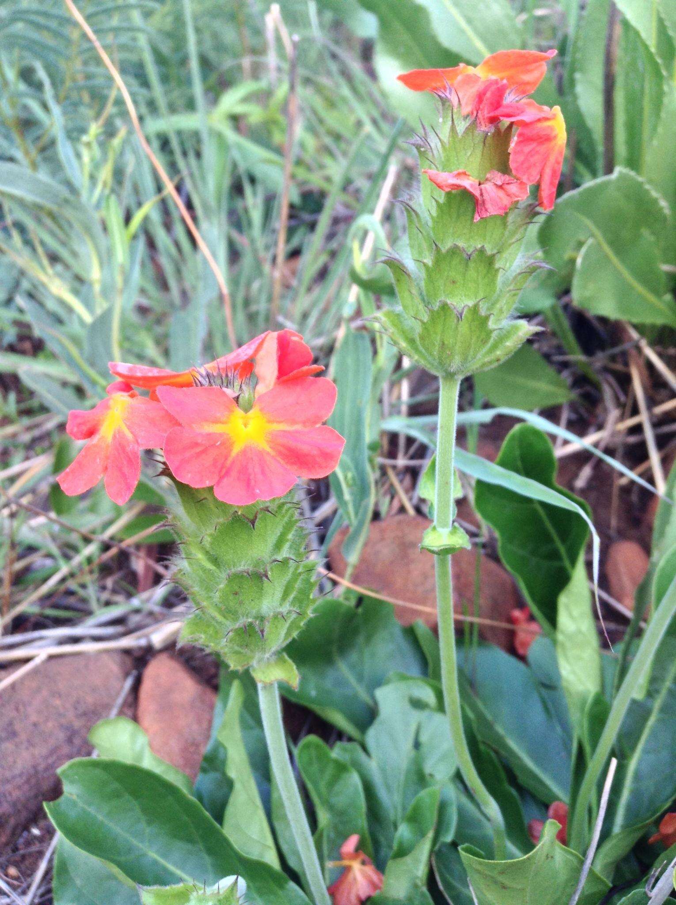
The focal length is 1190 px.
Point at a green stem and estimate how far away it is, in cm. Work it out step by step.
Position in the image: (445, 609)
Endpoints: (442, 378), (499, 859)
Size in pixels = √((499 − 442)² + (859 − 378)²) = 484 px
Actual size ≈ 7.7 cm
Depth = focal length × actual size / size in pixels = 1190 × 7.7 / 484 = 18.9 cm
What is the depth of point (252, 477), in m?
0.16
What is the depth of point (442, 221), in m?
0.17
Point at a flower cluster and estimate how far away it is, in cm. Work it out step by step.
Position in the image: (474, 214)
Endpoints: (442, 376), (507, 51)
Size in pixels = √((507 − 442)² + (376 − 51)²) = 331 px
Actual size ≈ 4.8 cm
Depth = focal length × actual size / size in pixels = 1190 × 4.8 / 331 = 17.3 cm
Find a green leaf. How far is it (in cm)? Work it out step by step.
Position in the image: (355, 439)
Endpoints: (352, 330), (354, 562)
Size in pixels = √((354 − 352)² + (562 − 330)²) = 232 px
Actual size ≈ 5.0 cm
Depth = focal length × actual size / size in pixels = 1190 × 5.0 / 232 = 25.6 cm
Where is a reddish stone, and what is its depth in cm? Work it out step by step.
Position in the image: (417, 576)
Endpoints: (334, 538), (511, 609)
Size in pixels = √((511 − 334)² + (609 − 538)²) = 191 px
Actual size ≈ 4.4 cm
Depth = focal length × actual size / size in pixels = 1190 × 4.4 / 191 = 27.4 cm
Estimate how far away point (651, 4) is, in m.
0.26
